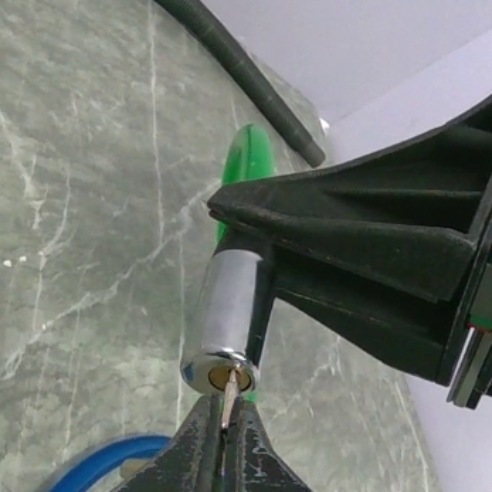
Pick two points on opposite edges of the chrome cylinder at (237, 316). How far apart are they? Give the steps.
Actual span ~ 2.0 cm
Endpoints: (195, 309), (267, 322)
Span in pixels = sqrt((267 - 195)**2 + (322 - 309)**2) = 73 px
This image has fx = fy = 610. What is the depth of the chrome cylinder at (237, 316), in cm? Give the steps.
Depth = focal length * actual span / span in pixels = 610 * 2.0 / 73 = 16.7 cm
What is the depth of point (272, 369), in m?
0.478
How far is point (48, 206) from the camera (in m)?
0.340
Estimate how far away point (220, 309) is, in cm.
16.7
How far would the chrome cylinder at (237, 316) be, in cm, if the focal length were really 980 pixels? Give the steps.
Depth = focal length * actual span / span in pixels = 980 * 2.0 / 73 = 26.8 cm
